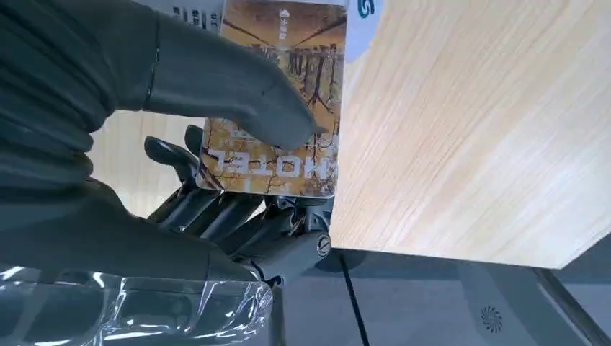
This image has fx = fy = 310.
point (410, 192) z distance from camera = 10.7in.
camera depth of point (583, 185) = 12.0in.
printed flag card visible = False.
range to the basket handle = Not in frame.
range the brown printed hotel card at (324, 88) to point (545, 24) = 6.8in.
